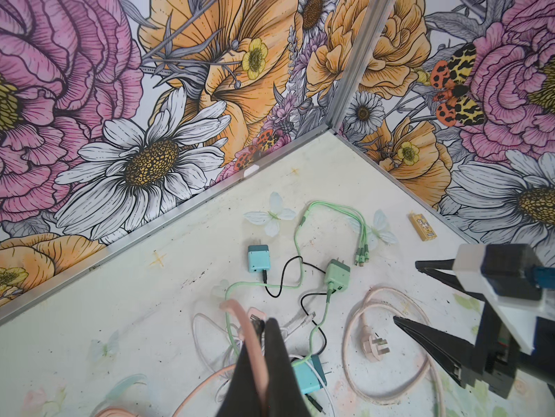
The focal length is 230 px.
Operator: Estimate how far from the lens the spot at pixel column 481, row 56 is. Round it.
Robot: 47 centimeters
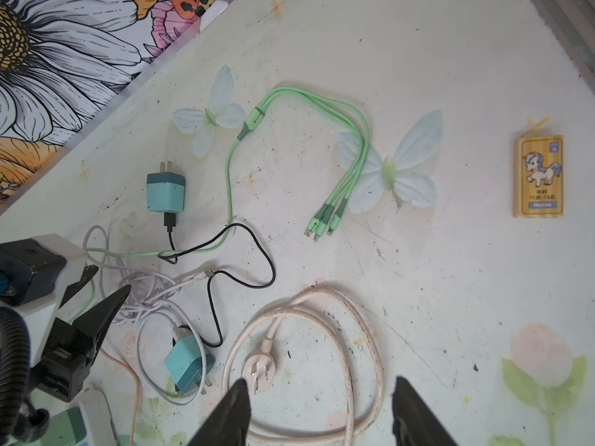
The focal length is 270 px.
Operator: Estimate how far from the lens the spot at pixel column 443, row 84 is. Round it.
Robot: 25 centimeters
